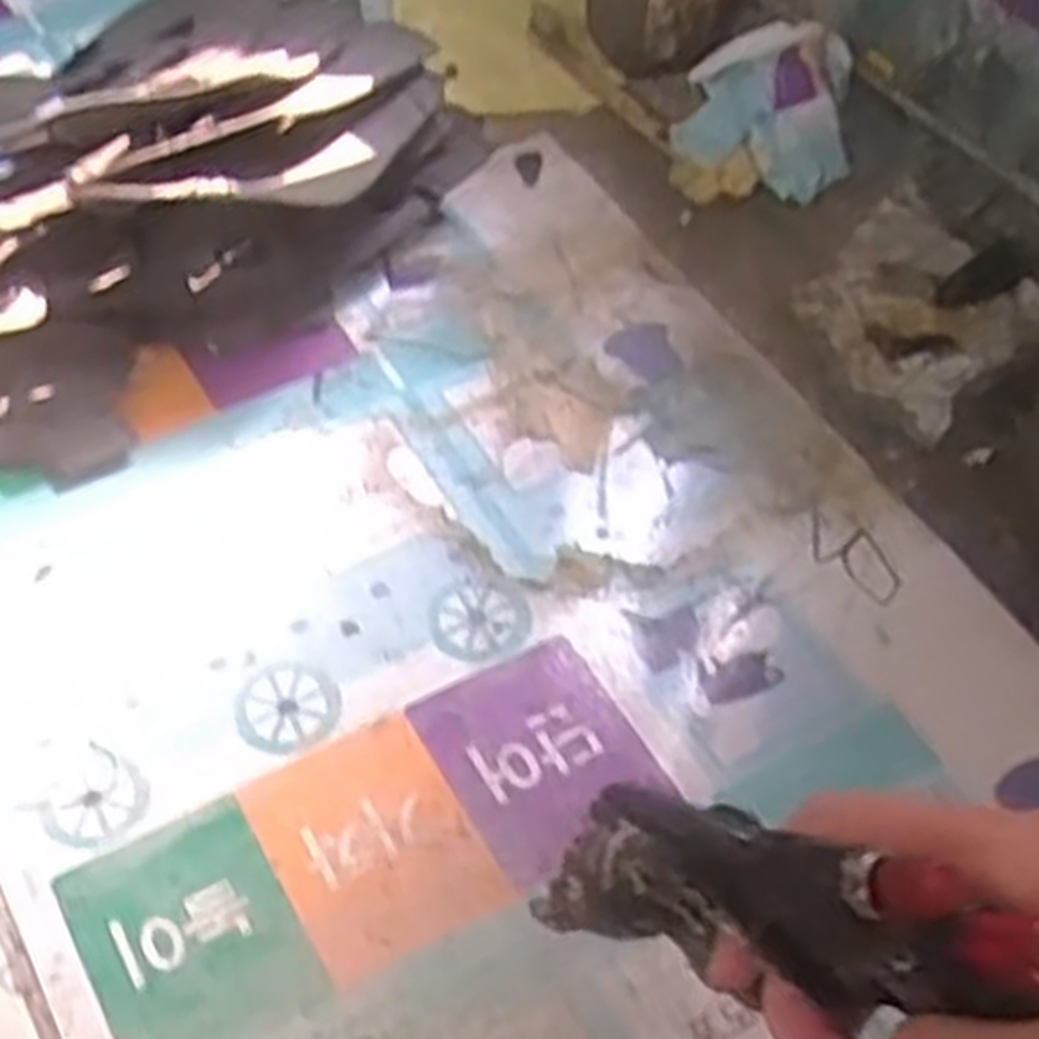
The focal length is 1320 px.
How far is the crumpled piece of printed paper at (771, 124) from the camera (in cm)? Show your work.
Endpoints: (668, 136), (843, 136)
Physical size ≈ 8.3 cm
Size in the image = 843 − 668 = 175 px
Distance from the camera = focal length × physical size ÷ size in the image = 1320 × 8.3 ÷ 175 = 62.6 cm
